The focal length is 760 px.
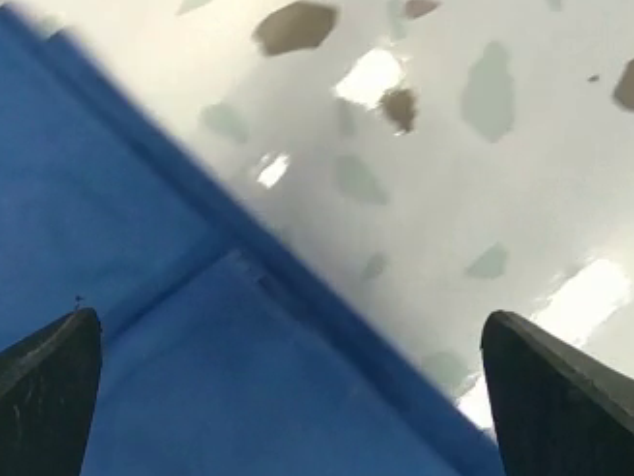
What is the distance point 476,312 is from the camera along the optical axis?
7.98 inches

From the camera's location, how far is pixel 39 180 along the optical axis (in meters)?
0.195

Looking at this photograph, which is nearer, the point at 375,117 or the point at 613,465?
the point at 613,465

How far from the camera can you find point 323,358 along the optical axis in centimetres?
20.1

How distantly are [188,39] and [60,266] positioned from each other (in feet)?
0.220

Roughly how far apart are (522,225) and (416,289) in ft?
0.106

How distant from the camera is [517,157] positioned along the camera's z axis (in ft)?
0.649

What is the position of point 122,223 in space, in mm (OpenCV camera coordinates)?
(-50, -4, 196)

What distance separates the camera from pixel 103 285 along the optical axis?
0.647ft

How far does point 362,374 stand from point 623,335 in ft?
0.230

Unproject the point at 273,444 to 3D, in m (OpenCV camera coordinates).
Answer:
(-0.012, 0.055, 0.204)

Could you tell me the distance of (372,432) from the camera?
0.671 feet

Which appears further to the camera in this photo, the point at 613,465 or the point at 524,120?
the point at 524,120

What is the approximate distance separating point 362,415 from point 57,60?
4.80 inches

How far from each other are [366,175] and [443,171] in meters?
0.020

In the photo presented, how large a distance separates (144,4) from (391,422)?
0.127 meters

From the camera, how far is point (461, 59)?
195 millimetres

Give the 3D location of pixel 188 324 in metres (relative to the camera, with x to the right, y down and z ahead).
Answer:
(-0.034, 0.023, 0.199)

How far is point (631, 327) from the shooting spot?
203mm

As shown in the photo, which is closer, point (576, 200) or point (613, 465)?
point (613, 465)

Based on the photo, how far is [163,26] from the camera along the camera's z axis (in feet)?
0.633
